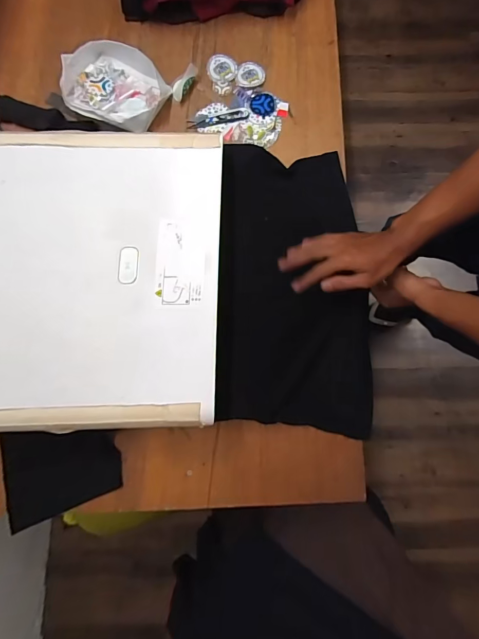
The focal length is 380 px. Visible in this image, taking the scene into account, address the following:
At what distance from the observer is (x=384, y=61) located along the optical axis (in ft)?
4.467

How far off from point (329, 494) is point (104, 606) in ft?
3.948

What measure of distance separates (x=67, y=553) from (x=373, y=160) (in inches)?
68.56

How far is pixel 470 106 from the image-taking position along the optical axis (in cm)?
130.0

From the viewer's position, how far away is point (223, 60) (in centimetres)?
67.0

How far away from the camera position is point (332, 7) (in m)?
0.674

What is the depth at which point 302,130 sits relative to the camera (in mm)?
662

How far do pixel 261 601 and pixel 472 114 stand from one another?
1733mm

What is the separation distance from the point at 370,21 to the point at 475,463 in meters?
1.859

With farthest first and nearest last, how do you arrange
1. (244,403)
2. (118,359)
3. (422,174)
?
(422,174) → (244,403) → (118,359)

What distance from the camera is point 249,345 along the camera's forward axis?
64.2 cm

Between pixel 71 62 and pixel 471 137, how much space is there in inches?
56.14

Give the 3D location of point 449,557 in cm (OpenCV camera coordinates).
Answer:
(70.4, 74.5, 134.8)

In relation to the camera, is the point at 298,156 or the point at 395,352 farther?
the point at 395,352

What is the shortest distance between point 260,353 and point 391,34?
164.1cm

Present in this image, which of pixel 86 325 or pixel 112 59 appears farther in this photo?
pixel 112 59

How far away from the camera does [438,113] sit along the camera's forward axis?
1333 millimetres

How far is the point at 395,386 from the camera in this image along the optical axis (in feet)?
4.483

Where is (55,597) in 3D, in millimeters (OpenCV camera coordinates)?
(-546, 823, 1544)

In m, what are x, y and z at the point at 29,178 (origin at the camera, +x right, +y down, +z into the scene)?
(-0.290, -0.207, 0.553)

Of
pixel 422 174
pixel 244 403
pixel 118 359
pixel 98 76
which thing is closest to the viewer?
pixel 118 359

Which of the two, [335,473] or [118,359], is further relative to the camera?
[335,473]

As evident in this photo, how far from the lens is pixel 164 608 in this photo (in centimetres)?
152.3
